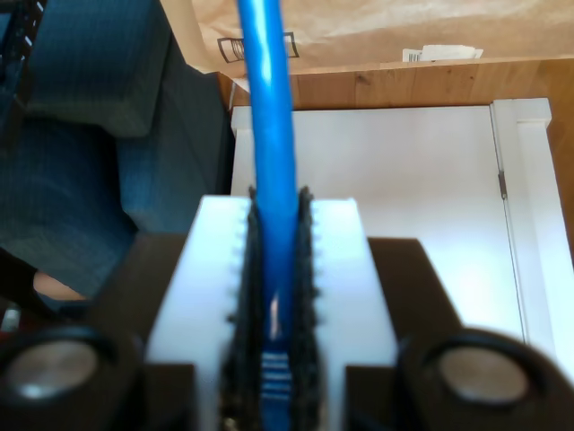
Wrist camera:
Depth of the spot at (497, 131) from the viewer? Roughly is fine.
198 cm
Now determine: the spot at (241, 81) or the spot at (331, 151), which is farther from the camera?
the spot at (331, 151)
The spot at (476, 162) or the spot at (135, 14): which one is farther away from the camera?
the spot at (476, 162)
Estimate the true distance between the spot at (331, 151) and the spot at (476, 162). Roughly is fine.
52 cm
